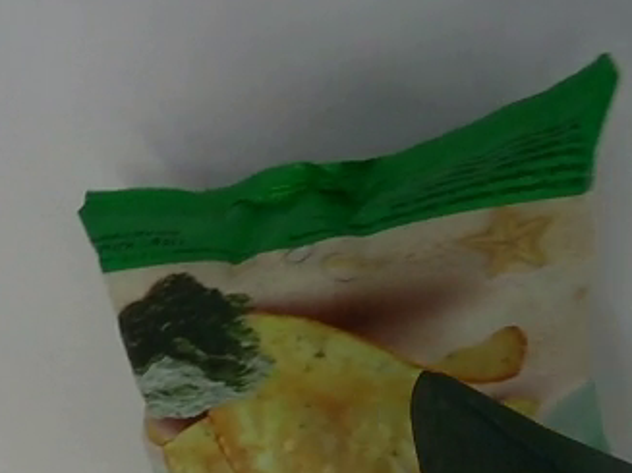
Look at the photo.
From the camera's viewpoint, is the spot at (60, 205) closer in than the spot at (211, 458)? no
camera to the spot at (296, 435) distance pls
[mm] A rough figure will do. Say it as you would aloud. two hundred ten millimetres
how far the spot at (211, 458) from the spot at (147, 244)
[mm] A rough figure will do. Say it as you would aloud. seventy-two millimetres
